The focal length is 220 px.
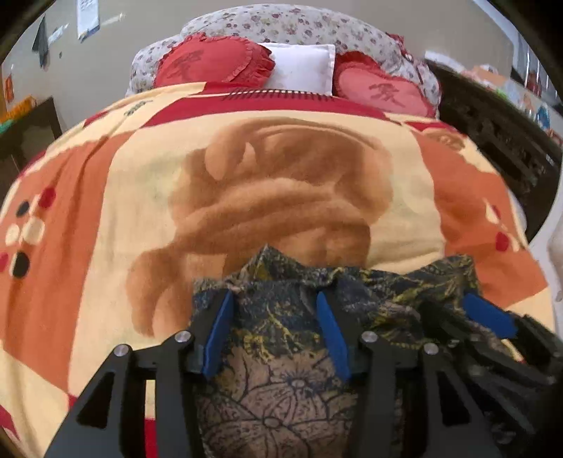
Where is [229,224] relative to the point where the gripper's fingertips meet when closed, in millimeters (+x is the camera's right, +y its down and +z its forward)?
(-26, -45, 0)

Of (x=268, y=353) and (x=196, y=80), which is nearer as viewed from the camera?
(x=268, y=353)

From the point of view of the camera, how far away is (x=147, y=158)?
0.504 feet

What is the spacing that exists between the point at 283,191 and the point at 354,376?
0.362ft

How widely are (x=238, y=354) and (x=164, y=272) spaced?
7.1cm

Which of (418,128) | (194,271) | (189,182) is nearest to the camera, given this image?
(194,271)

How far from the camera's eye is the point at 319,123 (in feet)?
0.523

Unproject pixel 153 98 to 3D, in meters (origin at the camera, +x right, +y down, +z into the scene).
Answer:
(-0.192, -0.229, 0.252)

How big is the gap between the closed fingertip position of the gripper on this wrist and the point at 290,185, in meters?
0.072

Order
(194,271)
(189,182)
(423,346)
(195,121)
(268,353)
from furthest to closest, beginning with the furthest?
(195,121)
(189,182)
(194,271)
(268,353)
(423,346)

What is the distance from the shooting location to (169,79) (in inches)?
18.08

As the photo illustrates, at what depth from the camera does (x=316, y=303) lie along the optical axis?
0.367 ft

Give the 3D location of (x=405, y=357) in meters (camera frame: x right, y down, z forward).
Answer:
(0.051, 0.045, 0.062)

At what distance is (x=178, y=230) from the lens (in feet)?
0.445

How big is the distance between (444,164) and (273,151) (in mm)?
200

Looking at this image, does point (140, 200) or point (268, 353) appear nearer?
point (268, 353)

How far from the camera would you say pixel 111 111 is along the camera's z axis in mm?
226

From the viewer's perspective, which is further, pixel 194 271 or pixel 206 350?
pixel 194 271

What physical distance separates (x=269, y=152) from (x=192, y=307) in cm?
11.4

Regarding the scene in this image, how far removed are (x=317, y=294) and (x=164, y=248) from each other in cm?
10.1

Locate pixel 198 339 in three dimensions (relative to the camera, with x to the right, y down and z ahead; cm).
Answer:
(-2.9, 3.8, 7.4)

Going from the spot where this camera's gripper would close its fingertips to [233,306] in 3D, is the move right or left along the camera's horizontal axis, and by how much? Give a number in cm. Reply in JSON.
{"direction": "left", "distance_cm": 2.1}

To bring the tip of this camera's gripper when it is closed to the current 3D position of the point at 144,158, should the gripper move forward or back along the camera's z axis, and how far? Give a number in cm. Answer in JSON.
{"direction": "forward", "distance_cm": 2.3}

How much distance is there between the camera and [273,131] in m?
0.150

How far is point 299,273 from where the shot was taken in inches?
4.75

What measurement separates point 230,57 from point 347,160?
0.537 m

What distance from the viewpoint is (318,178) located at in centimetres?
13.7
